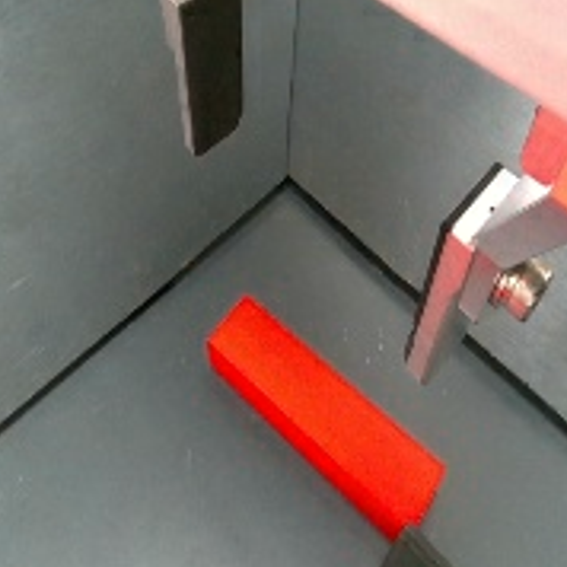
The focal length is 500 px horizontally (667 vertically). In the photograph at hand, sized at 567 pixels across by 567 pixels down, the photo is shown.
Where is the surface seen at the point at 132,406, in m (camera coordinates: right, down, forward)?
(-0.098, 0.060, 0.317)

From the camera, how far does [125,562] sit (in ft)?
0.880

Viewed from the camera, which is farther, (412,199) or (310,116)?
(310,116)

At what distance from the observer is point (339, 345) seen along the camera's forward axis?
34.3cm

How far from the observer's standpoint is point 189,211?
0.369 metres

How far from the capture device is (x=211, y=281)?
0.369m

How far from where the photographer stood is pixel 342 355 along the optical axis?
339 mm

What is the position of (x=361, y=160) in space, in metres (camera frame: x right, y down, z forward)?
(0.059, -0.069, 0.383)

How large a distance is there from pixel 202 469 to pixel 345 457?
87 mm

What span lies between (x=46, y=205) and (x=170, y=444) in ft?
0.455

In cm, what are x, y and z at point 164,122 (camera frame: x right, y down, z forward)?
(-8.5, -8.5, 35.8)

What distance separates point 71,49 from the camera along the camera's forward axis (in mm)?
325

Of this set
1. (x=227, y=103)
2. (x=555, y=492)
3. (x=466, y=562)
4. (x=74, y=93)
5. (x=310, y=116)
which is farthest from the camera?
(x=310, y=116)

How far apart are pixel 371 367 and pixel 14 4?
28.2cm

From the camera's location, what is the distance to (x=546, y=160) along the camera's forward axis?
105 mm

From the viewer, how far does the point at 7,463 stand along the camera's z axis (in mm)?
296

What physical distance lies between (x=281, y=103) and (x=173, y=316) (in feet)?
0.523

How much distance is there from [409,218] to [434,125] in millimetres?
51

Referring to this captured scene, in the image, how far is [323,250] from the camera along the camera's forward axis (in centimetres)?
38.7

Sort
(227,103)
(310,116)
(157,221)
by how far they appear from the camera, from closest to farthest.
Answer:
(227,103)
(157,221)
(310,116)

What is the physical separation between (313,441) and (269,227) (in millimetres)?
155

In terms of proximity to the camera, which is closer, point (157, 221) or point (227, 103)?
point (227, 103)

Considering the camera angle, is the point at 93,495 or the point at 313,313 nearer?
the point at 93,495
